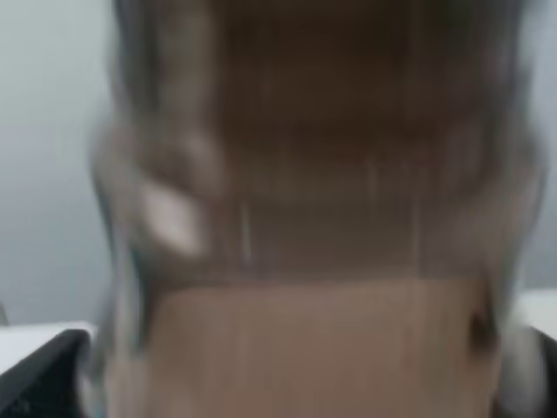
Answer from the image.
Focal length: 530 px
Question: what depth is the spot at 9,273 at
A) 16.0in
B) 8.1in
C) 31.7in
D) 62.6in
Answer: A

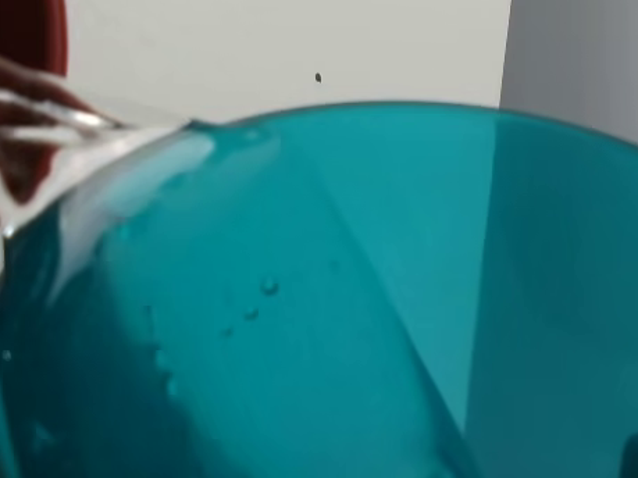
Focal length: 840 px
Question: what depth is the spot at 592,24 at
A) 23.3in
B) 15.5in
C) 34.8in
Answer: A

